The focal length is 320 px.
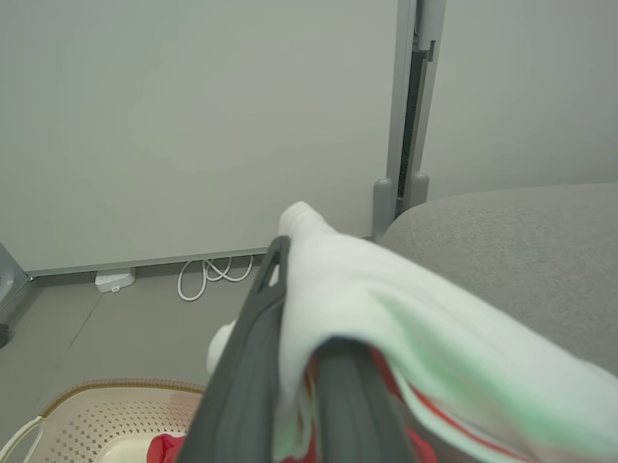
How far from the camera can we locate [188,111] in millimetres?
569

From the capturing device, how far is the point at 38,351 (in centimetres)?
67.6

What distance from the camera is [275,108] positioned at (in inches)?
22.80

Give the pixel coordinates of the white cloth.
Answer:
[353,290]

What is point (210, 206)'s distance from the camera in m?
0.696

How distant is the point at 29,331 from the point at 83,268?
0.189m

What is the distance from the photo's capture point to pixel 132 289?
81.3 cm

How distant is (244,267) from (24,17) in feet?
2.128

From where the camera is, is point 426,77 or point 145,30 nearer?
point 145,30

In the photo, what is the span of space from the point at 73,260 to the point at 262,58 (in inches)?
26.64

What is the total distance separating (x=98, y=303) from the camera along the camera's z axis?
0.784m

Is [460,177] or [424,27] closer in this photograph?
[424,27]

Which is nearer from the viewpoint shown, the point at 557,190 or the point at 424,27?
the point at 557,190

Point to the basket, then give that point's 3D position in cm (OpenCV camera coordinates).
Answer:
[129, 406], at (-27.9, 27.1, 47.1)

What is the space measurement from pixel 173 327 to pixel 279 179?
415 mm

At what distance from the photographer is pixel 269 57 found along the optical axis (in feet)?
1.726

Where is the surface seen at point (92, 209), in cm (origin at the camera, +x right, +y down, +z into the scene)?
(-48.5, -4.8, 68.1)

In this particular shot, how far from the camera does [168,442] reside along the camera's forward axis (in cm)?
48.6

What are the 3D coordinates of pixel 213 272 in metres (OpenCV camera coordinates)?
(-0.258, 0.110, 0.839)
